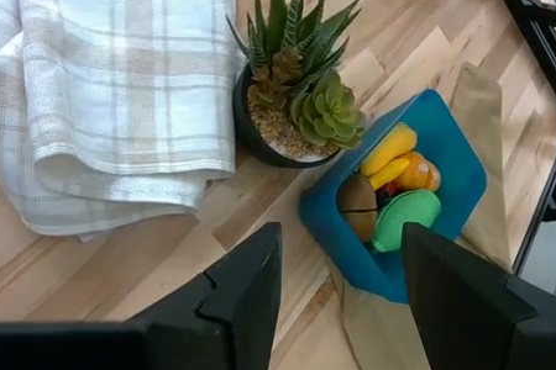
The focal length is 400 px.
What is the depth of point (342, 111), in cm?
31.6
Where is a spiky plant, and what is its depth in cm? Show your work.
Position in the image: (292, 53)
Edges: (254, 6), (332, 68)
Apparent size = √((332 - 254)² + (68 - 6)²) = 100 px
True size ≈ 6.8 cm
Distance from the camera = focal length · true size / apparent size = 400 · 6.8 / 100 = 27.2 cm
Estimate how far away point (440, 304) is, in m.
0.081
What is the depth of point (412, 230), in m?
0.101
